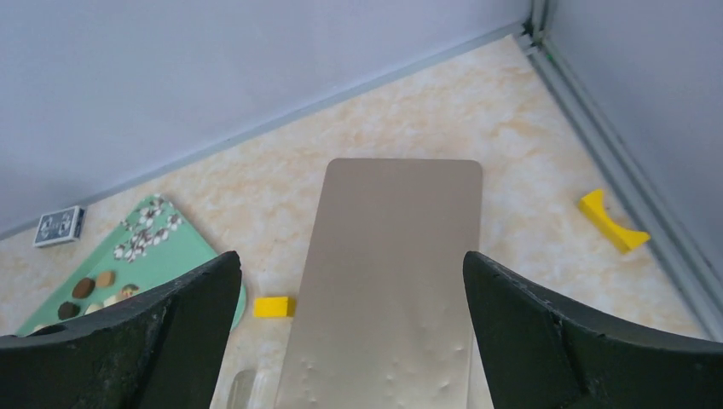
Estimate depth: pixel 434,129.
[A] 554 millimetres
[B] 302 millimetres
A

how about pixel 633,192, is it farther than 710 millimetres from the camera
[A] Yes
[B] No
B

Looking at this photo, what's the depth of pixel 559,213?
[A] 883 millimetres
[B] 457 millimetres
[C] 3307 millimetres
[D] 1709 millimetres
B

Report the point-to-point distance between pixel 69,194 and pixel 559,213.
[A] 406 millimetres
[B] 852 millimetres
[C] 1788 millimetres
B

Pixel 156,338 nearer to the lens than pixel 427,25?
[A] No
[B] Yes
B

